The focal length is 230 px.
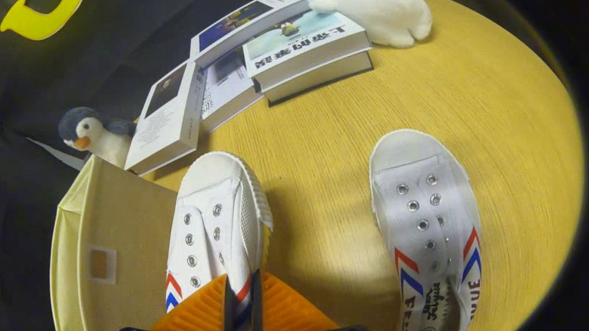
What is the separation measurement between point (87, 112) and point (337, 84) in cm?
46.2

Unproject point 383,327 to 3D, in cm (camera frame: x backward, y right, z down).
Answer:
(-15.4, 9.5, 16.2)

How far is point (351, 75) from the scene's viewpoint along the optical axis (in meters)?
0.30

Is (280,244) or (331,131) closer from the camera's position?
(280,244)

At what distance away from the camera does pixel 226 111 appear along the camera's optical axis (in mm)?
358

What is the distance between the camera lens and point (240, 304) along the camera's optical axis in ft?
0.34

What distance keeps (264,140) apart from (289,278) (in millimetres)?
202

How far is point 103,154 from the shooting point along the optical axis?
1.236ft

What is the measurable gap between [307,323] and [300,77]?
296mm

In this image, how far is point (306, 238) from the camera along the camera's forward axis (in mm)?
230

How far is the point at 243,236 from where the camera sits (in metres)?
0.13

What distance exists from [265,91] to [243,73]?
0.338ft

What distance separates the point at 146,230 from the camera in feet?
0.66

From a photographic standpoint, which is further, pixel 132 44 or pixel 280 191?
pixel 132 44

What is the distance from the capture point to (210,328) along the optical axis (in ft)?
0.23

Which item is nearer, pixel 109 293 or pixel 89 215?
pixel 109 293

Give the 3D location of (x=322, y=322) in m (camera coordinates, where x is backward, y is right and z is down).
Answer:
(-0.083, 0.017, 0.079)

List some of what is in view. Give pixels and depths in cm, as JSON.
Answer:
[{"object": "open box", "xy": [114, 262], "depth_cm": 14.9}]
